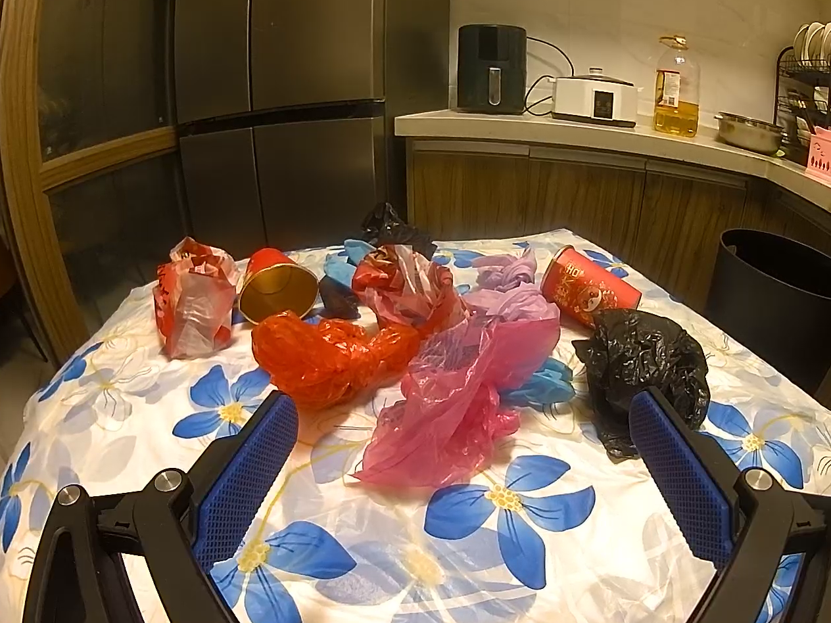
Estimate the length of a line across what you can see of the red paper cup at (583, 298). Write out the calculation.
Actual span: about 5.5 cm
Endpoints: (571, 318), (604, 268)
Span in the image = sqrt((604 - 571)^2 + (318 - 268)^2) = 60 px
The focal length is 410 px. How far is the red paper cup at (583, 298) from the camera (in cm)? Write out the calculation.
Distance = focal length * actual span / span in the image = 410 * 5.5 / 60 = 37.6 cm
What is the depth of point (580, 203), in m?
0.972
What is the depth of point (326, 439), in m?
0.242
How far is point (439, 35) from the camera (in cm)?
120.9
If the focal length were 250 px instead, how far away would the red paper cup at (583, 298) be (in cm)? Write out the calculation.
Distance = focal length * actual span / span in the image = 250 * 5.5 / 60 = 22.9 cm
